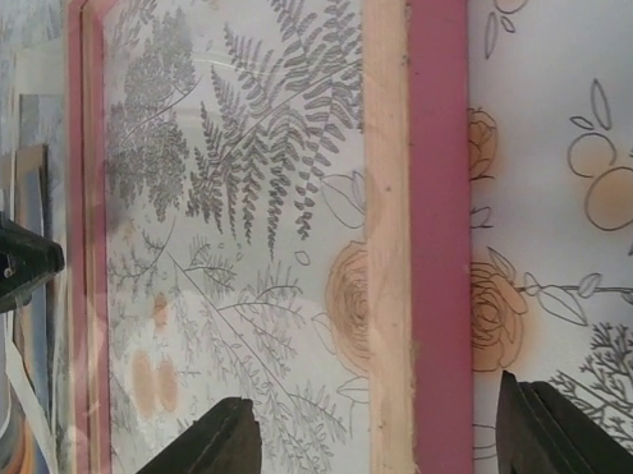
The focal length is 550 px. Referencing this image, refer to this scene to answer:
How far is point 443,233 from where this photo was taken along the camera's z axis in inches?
4.85

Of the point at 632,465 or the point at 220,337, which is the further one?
the point at 220,337

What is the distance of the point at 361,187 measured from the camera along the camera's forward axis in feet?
0.53

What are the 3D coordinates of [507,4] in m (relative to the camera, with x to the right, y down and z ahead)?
(0.043, -0.052, 0.118)

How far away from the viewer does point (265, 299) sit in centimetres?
21.0

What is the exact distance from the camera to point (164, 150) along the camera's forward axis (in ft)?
0.96

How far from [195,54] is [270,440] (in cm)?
17.3

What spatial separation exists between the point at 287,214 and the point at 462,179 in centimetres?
8.2

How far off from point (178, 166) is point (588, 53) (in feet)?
0.70

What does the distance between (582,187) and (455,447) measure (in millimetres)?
66

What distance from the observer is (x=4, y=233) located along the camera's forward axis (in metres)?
0.33

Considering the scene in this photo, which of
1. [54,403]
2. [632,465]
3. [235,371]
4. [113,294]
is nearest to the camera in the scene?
[632,465]

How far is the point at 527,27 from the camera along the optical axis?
0.375 ft

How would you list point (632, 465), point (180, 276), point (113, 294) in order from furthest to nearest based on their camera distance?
point (113, 294)
point (180, 276)
point (632, 465)

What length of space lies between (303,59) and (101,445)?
12.64 inches

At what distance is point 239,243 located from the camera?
226 mm

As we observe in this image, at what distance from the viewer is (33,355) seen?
0.60m

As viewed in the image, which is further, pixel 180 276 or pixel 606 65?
pixel 180 276

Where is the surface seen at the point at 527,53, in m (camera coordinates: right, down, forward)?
(0.046, -0.040, 0.114)

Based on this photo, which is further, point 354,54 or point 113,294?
point 113,294

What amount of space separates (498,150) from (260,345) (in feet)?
0.42

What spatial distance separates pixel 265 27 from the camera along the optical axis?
206 millimetres

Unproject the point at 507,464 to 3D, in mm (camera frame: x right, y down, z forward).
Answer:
(34, 41, 96)
